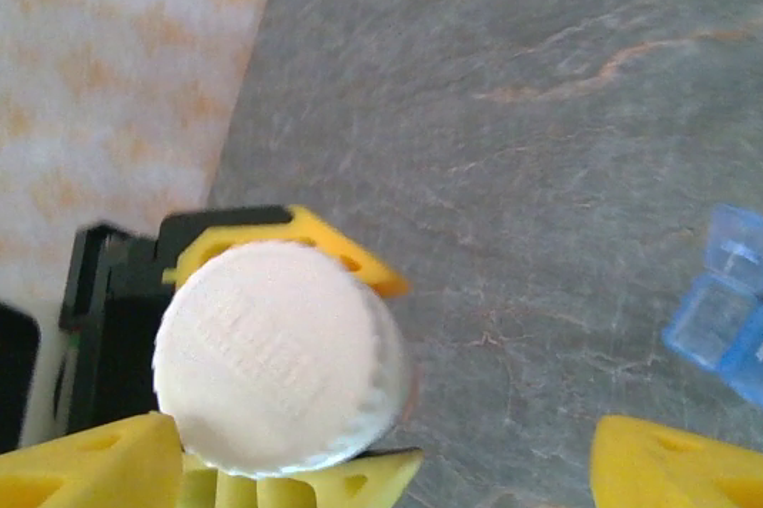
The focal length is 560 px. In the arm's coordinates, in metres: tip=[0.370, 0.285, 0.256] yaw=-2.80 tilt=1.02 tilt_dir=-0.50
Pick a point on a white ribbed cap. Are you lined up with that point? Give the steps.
White ribbed cap: pixel (283, 370)
Where the gripper would land if lowered vertically: (753, 394)
Offset right in the picture: about -0.015 m
Offset up in the picture: about 0.012 m
Picture right, in the arm's axes = (cos(yaw), sin(yaw)) = (cos(-2.80), sin(-2.80)) = (-0.942, -0.335)
Picture up, in the arm's axes = (-sin(yaw), cos(yaw)) = (0.335, -0.942)
Move = offset right * picture right + offset up * picture up = -0.015 * (-0.942, -0.335) + 0.012 * (0.335, -0.942) = (0.018, -0.006) m
Target = tip + move = (0.370, 0.285) + (0.018, -0.006) = (0.388, 0.279) m
Distance to move = sqrt(0.018^2 + (-0.006)^2) = 0.019 m
Lined up (within 0.02 m)? 0.019 < 0.02, so yes
